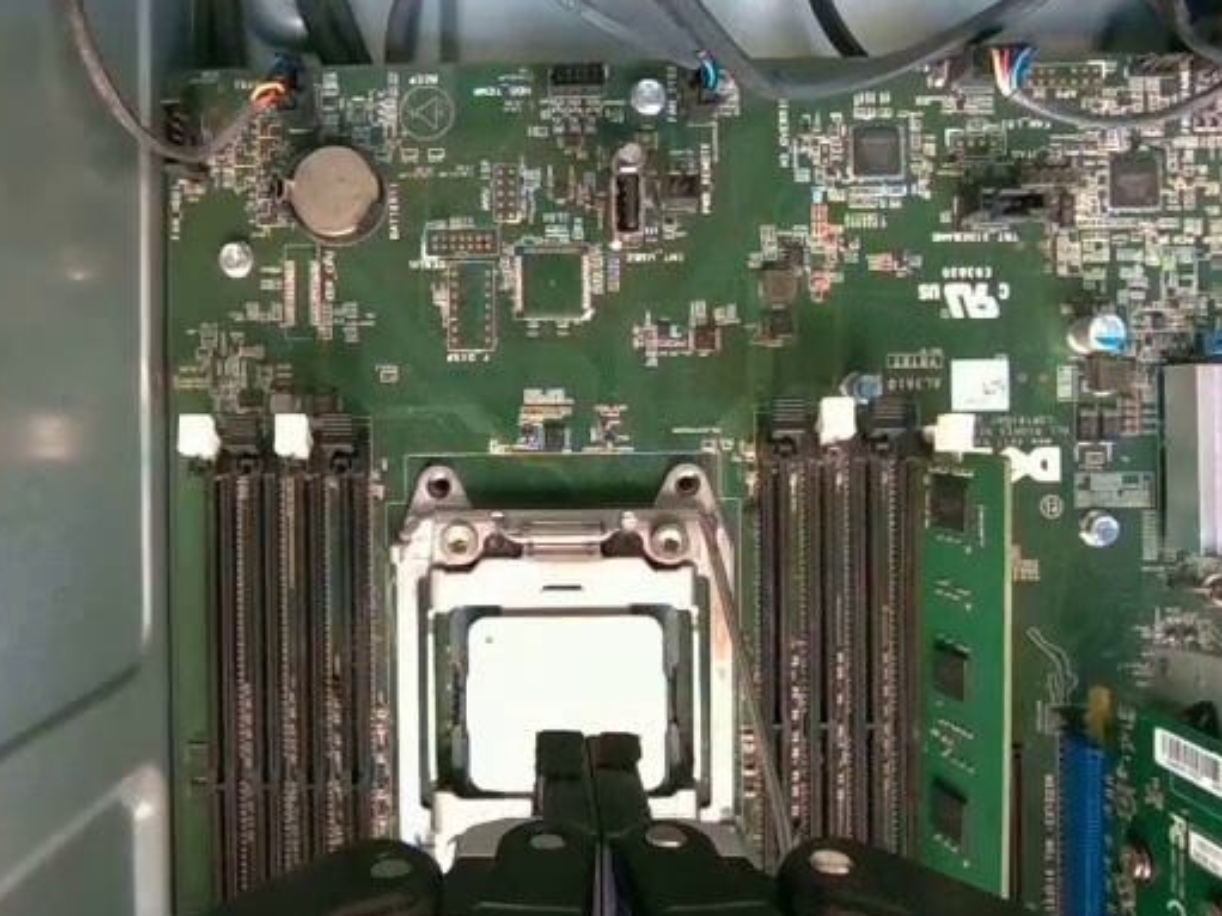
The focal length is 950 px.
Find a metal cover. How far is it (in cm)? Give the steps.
Location: (548, 532)
Edges: (396, 666), (743, 656)
Apparent size = √((743 − 396)² + (666 − 656)²) = 347 px
Actual size ≈ 7.8 cm
Distance = focal length × actual size / apparent size = 950 × 7.8 / 347 = 21.4 cm
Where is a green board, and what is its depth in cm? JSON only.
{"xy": [567, 347], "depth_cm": 21.5}
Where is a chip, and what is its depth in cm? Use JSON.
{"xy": [567, 694], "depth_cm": 20.6}
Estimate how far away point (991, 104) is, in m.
0.21
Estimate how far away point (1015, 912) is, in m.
0.10
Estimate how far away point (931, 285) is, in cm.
21.3
